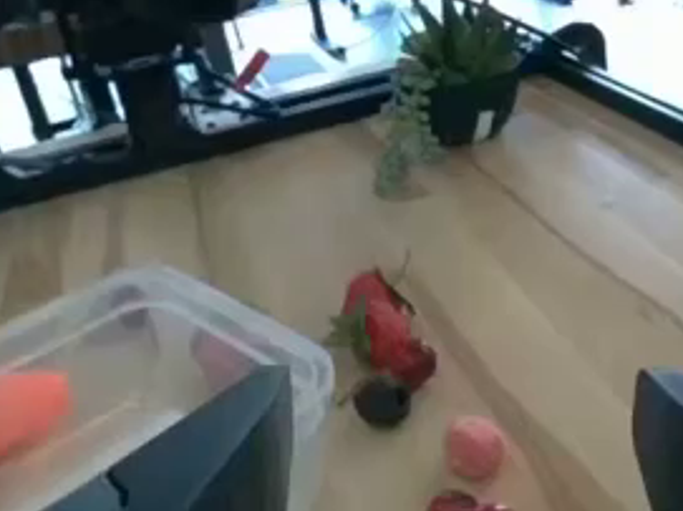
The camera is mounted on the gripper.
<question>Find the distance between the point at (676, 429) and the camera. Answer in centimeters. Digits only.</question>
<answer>9</answer>
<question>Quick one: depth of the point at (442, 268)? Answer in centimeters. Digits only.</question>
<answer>51</answer>
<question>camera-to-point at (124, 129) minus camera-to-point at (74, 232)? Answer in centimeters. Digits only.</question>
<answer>11</answer>
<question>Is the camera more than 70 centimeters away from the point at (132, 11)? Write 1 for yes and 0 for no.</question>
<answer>0</answer>
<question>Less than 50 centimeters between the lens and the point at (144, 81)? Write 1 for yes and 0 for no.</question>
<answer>0</answer>
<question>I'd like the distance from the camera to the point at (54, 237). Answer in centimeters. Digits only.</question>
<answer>67</answer>
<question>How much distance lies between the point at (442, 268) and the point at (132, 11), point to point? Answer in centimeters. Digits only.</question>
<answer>26</answer>
